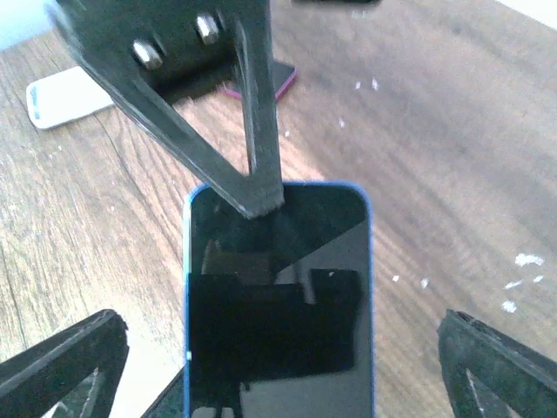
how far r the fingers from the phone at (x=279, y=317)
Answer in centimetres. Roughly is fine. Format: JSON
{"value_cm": 3}
